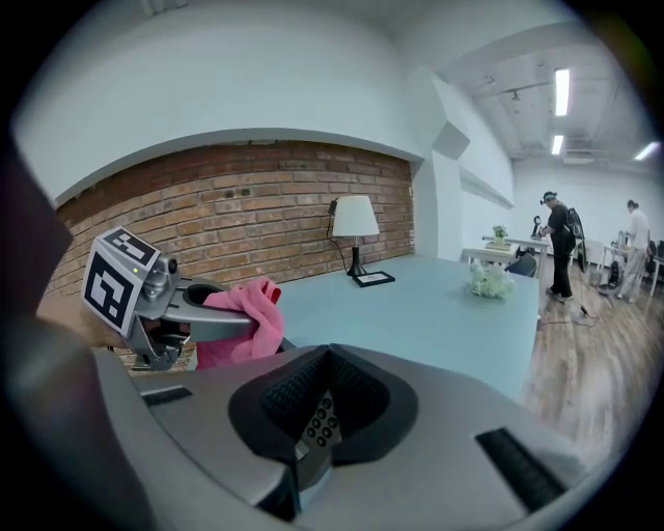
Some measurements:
**Question:** Tell me the distance from the viewpoint to the surface at column 211, row 229.
(A) 315 millimeters
(B) 1706 millimeters
(C) 972 millimeters
(D) 554 millimeters
**Answer:** (D) 554 millimeters

**Question:** I need the depth offset of the surface at column 356, row 291 relative to the surface at column 396, row 322, please.
(A) 94 millimeters
(B) 196 millimeters
**Answer:** (B) 196 millimeters

**Question:** What's the range from the camera to the surface at column 426, row 192?
(A) 427 millimeters
(B) 1865 millimeters
(C) 892 millimeters
(D) 204 millimeters
**Answer:** (C) 892 millimeters

**Question:** Which is nearer to us in this shot, the surface at column 297, row 287 or the surface at column 387, row 341?
(A) the surface at column 297, row 287
(B) the surface at column 387, row 341
**Answer:** (B) the surface at column 387, row 341

**Question:** How much distance separates the camera from the surface at column 253, row 204?
(A) 611 millimeters
(B) 323 millimeters
**Answer:** (A) 611 millimeters

